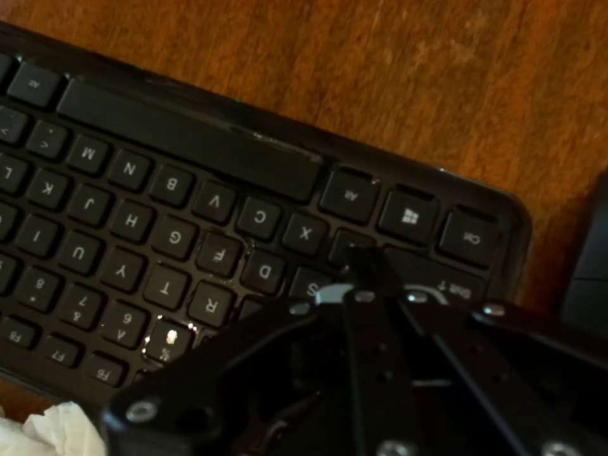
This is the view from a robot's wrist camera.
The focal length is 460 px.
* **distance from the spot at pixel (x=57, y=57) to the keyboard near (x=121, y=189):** 6.7 cm
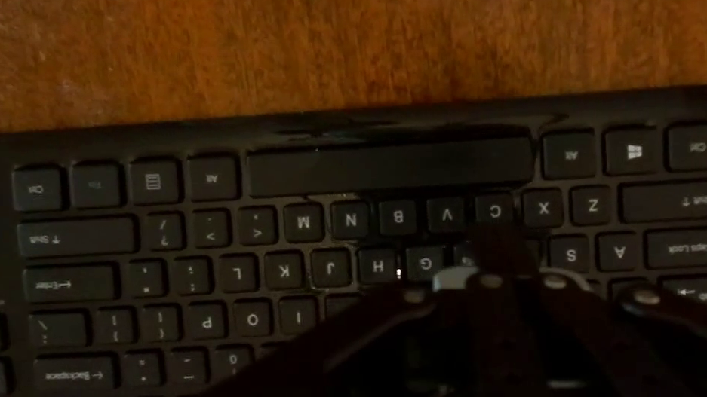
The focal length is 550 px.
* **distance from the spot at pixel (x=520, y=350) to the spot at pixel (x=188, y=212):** 16.6 cm
